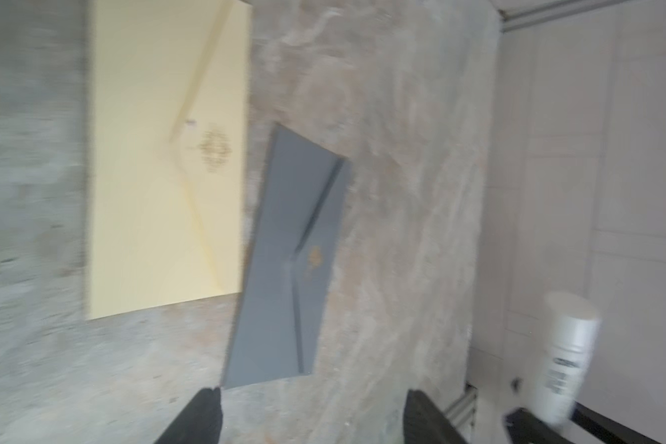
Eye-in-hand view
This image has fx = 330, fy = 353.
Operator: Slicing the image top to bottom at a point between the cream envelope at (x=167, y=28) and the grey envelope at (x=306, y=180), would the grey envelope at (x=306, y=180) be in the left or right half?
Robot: Right.
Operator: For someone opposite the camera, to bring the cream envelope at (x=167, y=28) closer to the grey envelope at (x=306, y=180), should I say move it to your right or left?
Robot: Left.
